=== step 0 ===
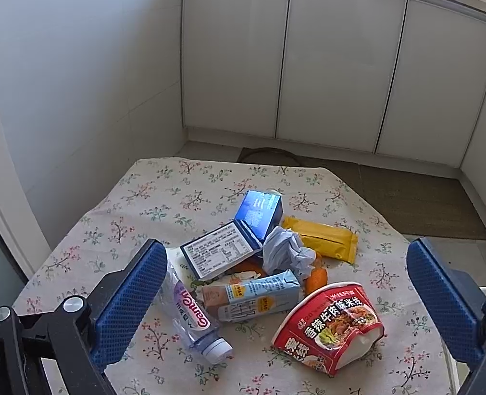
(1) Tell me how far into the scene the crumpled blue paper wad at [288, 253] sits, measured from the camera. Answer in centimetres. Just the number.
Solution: 38.9
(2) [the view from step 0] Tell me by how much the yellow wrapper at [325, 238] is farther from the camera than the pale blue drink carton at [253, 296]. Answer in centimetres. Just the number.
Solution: 11.5
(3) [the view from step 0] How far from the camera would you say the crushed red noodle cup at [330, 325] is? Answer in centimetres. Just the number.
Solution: 31.0
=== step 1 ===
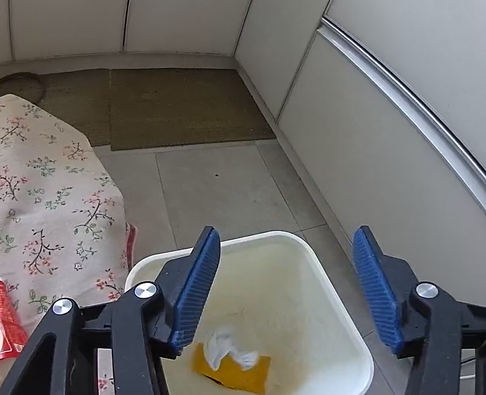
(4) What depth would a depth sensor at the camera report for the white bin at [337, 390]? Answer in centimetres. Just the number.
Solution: 29.8
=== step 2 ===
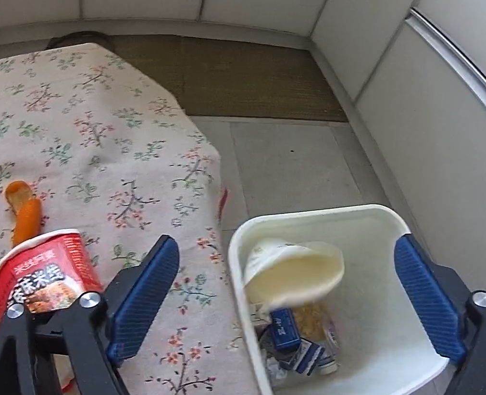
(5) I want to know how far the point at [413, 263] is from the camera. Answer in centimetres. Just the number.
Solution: 8.8
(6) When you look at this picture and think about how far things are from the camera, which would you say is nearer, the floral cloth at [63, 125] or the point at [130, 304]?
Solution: point at [130, 304]
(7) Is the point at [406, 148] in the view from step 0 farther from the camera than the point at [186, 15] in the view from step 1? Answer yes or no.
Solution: Yes.
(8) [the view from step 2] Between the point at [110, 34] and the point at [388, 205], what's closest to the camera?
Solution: point at [388, 205]
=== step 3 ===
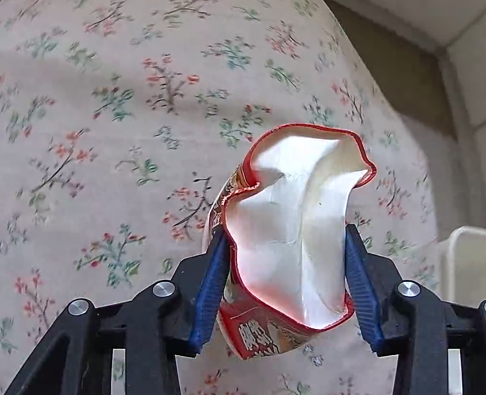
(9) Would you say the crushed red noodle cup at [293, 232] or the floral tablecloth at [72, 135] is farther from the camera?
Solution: floral tablecloth
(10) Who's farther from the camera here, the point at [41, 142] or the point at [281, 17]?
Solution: point at [281, 17]
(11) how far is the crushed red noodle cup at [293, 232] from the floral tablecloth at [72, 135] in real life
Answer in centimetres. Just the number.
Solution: 20.2
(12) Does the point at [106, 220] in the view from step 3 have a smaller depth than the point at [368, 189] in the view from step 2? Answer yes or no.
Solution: Yes.
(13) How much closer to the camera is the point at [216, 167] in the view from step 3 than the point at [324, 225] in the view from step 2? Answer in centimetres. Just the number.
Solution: 8.4
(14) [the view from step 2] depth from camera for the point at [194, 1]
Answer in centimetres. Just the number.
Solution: 76.0
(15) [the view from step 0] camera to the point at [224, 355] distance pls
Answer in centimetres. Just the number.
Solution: 30.0
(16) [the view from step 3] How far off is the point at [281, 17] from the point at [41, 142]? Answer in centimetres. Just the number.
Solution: 30.0
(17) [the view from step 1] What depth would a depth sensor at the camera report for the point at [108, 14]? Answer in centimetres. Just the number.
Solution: 70.0
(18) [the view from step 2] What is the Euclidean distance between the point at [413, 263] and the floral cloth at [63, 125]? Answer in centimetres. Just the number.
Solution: 36.5
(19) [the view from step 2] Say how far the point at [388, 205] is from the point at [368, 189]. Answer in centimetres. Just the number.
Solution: 6.8
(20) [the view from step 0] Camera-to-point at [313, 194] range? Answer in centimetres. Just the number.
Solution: 57.2
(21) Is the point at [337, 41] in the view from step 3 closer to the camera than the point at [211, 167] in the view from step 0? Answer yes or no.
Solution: Yes.
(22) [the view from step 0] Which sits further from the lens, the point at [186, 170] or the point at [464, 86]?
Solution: point at [464, 86]
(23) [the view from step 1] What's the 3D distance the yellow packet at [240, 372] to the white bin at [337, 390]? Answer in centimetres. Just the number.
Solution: 18.1
